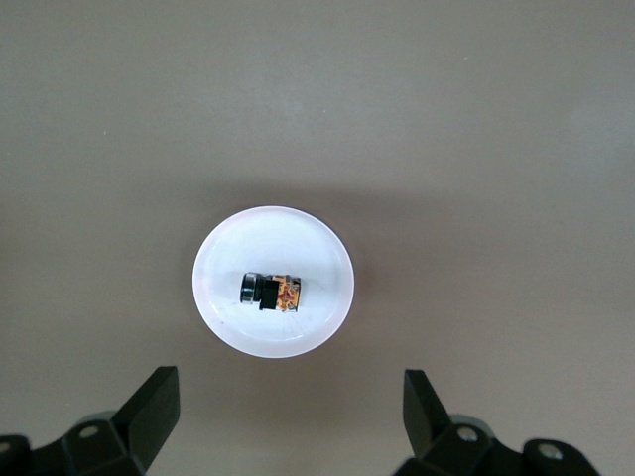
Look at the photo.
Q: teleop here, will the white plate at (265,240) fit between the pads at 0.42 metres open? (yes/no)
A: yes
